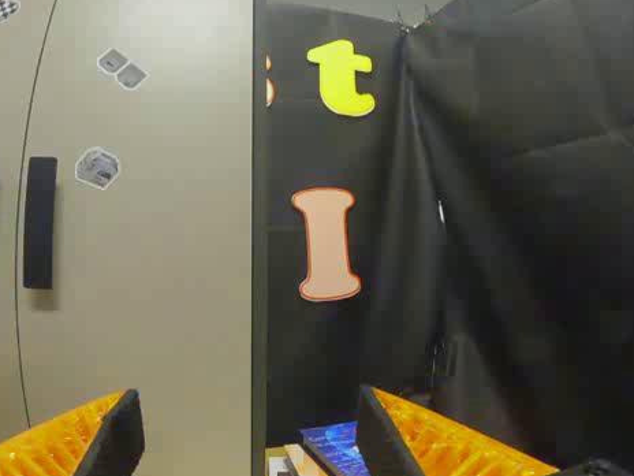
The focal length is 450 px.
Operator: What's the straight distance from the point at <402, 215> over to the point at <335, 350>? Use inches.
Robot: 17.4 inches
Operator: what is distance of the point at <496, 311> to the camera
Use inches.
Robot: 38.2 inches
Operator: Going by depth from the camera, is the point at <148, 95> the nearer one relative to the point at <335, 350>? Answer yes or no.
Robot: yes
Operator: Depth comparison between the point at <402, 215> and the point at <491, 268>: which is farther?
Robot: the point at <402, 215>
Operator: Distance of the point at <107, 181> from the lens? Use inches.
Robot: 16.2 inches
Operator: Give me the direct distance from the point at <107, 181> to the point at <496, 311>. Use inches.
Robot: 34.9 inches
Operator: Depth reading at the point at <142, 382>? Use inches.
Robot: 16.4 inches
